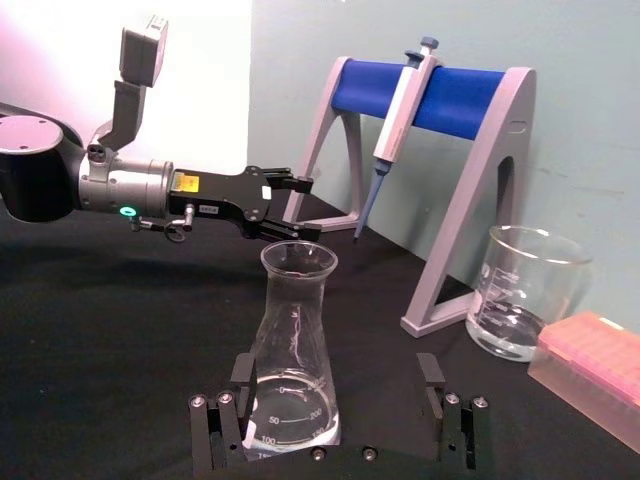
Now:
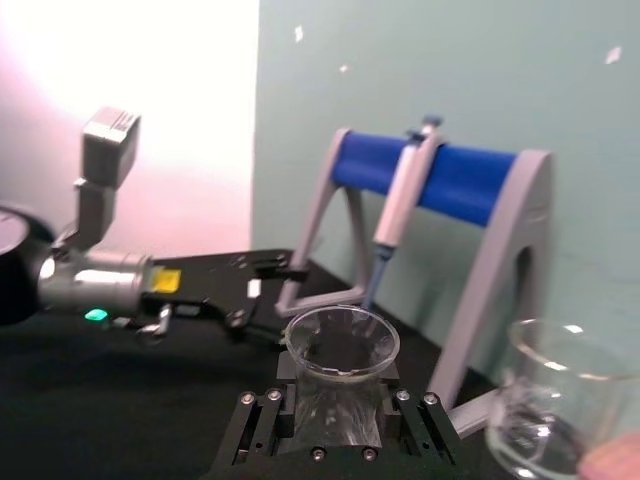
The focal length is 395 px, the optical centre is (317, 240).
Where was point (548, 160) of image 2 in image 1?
[533, 76]
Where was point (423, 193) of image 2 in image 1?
[418, 113]
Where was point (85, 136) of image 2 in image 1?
[127, 33]
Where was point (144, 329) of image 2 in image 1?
[173, 222]
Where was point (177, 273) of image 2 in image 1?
[197, 178]
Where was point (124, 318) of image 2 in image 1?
[150, 220]
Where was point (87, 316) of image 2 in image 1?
[122, 211]
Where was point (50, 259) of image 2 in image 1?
[85, 160]
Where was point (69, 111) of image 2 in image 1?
[61, 38]
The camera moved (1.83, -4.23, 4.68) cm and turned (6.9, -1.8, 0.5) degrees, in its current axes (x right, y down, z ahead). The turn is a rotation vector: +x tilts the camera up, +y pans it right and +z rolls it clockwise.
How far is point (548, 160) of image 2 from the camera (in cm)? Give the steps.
Match in image 1: (533, 76)
Lens distortion: small
With the camera's turn undone = (533, 76) rotated by (-6.9, 1.8, -0.5) degrees = (539, 125)
Parallax in y = 125 − 160 = -35 px
Pixels from centre = 125 − 240 = -115 px
Depth = (focal length × move down − pixels from centre × move ahead) / parallax = (395 × (-4.23) − (-115) × 4.68) / (-35) = (-1670.85 − (-538.2)) / (-35) = -1132.65 / (-35) = 32.4 cm
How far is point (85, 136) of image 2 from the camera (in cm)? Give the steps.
Match in image 1: (127, 33)
Lens distortion: small
With the camera's turn undone = (127, 33) rotated by (-6.9, 1.8, -0.5) degrees = (150, 94)
Parallax in x = 150 − 85 = 65 px
Pixels from centre = 150 − 317 = -167 px
Depth = (focal length × move right − pixels from centre × move ahead) / parallax = (395 × 1.83 − (-167) × 4.68) / 65 = (722.85 − (-781.56)) / 65 = 1504.41 / 65 = 23.1 cm
